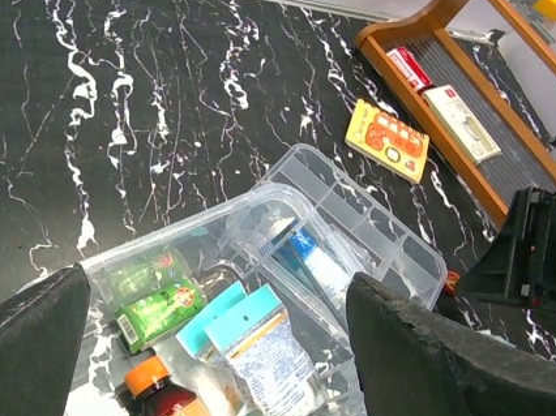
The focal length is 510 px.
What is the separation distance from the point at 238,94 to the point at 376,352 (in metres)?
0.49

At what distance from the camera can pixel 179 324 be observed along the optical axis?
38.0 centimetres

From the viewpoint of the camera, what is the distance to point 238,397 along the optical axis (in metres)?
0.36

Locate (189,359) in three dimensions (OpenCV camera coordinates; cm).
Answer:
(-6.7, 11.5, 38.1)

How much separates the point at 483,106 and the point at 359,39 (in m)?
0.19

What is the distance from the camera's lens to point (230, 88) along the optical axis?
57.5cm

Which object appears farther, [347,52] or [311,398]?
[347,52]

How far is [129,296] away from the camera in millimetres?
357

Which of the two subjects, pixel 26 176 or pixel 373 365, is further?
pixel 26 176

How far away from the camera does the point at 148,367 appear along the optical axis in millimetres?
340

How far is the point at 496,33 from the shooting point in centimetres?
93.0

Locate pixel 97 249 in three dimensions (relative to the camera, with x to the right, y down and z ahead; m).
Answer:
(-0.148, 0.034, 0.405)

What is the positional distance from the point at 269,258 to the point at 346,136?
0.25m

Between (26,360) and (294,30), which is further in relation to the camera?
(294,30)

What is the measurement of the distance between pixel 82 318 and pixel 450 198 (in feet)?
1.87

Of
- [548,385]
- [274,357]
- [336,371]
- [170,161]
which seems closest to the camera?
[548,385]

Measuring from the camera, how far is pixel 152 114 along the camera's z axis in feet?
1.66

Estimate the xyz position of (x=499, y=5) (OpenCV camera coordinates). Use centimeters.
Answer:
(24.7, -22.7, 60.6)

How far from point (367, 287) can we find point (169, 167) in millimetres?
376

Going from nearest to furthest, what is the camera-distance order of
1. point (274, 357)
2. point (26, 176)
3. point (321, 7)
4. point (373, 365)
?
point (373, 365) → point (274, 357) → point (26, 176) → point (321, 7)

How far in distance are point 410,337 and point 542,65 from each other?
894 mm

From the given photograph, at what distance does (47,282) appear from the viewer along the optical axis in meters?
0.12

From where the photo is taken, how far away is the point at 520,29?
1.970ft
